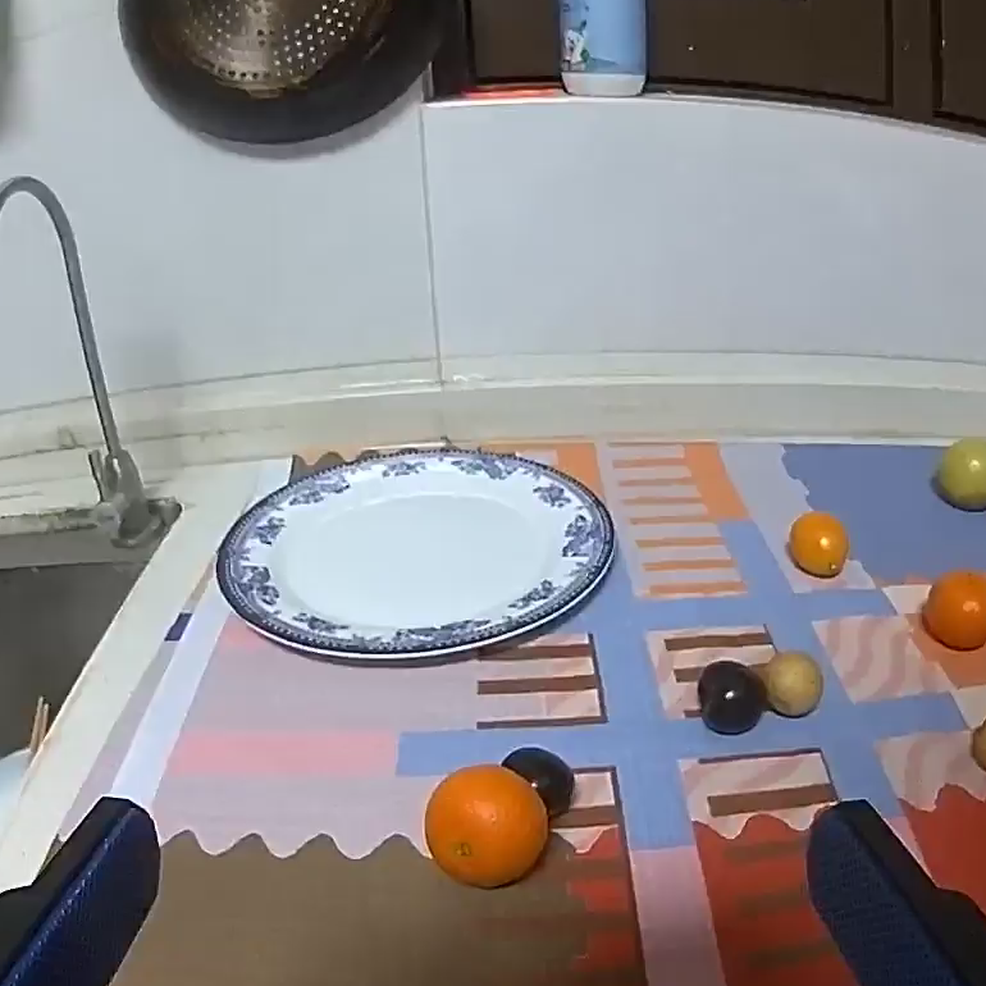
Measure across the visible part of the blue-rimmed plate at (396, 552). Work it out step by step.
True size: about 21.6 cm
Edge pixels: (217, 562), (614, 547)
Apparent size = sqrt((614 - 217)^2 + (562 - 547)^2) = 397 px
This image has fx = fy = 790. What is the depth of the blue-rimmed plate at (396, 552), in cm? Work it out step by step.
Depth = focal length * true size / apparent size = 790 * 21.6 / 397 = 43.0 cm
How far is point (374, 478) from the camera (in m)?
0.504
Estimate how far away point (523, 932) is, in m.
0.239
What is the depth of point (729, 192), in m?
0.477
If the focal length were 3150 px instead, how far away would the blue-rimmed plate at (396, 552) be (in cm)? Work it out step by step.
Depth = focal length * true size / apparent size = 3150 * 21.6 / 397 = 171.4 cm
